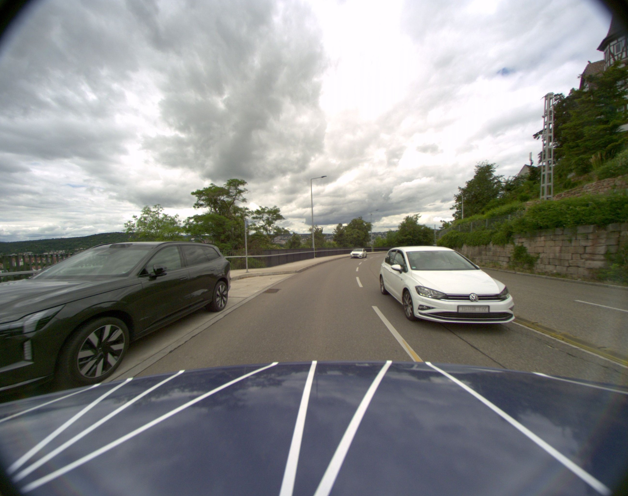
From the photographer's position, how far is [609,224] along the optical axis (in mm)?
8584

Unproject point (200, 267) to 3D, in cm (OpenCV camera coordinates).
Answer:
(-262, 46, 513)

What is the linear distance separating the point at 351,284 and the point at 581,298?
727 cm

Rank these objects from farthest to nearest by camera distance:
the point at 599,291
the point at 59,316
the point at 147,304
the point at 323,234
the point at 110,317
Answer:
the point at 323,234, the point at 599,291, the point at 147,304, the point at 110,317, the point at 59,316

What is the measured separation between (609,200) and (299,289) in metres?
12.6

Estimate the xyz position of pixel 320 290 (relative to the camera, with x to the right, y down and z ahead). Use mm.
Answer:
(270, 1653, 8550)

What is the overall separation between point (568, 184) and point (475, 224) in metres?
5.89

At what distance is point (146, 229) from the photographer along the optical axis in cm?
1759

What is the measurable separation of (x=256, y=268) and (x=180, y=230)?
7476mm

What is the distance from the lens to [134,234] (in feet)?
60.3

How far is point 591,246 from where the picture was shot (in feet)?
29.3

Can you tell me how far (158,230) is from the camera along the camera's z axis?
1739 centimetres

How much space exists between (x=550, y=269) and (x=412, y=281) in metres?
10.8

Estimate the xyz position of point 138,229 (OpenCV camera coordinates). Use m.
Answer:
(-14.58, -1.50, 18.43)

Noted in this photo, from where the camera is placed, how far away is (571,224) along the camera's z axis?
380 inches

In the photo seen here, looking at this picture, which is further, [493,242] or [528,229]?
[493,242]

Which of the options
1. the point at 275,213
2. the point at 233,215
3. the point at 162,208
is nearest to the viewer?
the point at 162,208

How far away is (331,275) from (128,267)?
1011 centimetres

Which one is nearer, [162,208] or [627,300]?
[627,300]

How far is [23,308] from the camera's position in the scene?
7.81 feet

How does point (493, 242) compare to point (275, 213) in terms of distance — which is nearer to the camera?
point (493, 242)

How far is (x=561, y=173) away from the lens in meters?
22.0

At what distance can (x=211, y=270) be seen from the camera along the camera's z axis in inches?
211
